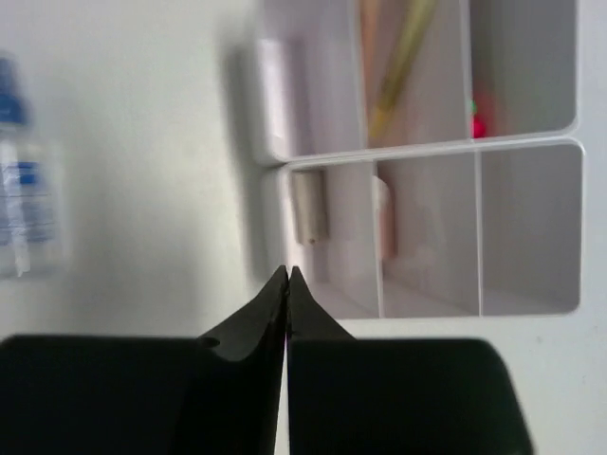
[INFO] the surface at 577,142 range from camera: 186 millimeters.
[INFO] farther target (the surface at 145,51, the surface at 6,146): The surface at 145,51.
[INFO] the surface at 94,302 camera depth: 255 millimeters.
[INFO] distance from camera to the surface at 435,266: 239 millimeters.
